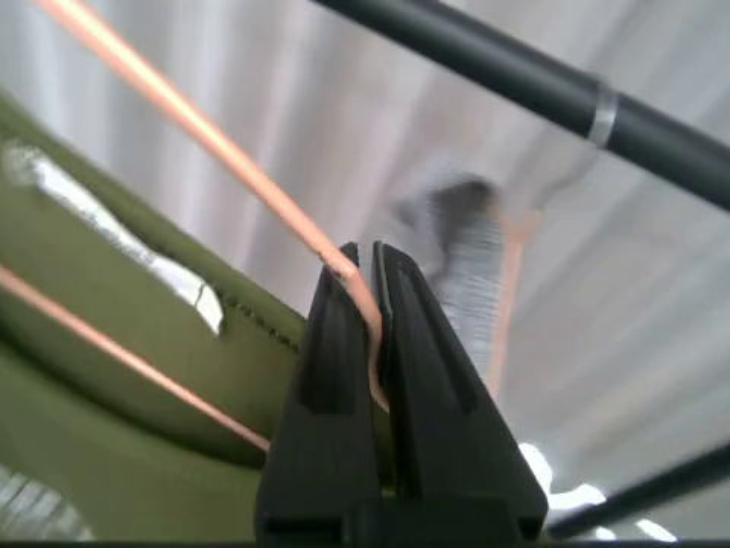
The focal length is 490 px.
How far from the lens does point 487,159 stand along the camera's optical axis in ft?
2.962

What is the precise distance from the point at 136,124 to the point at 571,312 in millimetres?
1063

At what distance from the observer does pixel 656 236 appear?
87.7cm

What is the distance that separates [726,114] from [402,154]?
1.608ft

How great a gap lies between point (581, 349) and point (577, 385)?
119 mm

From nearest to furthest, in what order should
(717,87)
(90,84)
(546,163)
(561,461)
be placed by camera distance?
1. (717,87)
2. (546,163)
3. (90,84)
4. (561,461)

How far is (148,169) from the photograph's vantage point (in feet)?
3.992

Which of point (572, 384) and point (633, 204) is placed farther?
point (572, 384)

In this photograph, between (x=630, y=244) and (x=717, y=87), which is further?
(x=630, y=244)

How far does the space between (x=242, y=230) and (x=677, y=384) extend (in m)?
1.020

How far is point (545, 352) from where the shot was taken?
1.140 m

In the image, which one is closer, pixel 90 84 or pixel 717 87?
pixel 717 87

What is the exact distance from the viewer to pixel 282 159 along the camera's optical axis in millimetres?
1048

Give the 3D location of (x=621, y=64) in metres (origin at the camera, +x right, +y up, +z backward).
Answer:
(0.359, 0.295, -0.717)

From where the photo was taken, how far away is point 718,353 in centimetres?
97.6

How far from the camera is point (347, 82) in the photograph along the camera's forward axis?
0.901 metres

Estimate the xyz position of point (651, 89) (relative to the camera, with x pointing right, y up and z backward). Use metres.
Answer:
(0.405, 0.263, -0.727)

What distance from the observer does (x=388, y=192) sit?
1013 mm

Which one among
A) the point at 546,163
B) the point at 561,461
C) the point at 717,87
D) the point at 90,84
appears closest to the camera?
the point at 717,87

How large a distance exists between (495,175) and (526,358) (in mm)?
474

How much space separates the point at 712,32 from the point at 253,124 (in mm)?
774

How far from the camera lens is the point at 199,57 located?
97.8 centimetres

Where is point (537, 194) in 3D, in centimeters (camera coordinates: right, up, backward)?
(30.7, 14.5, -91.0)
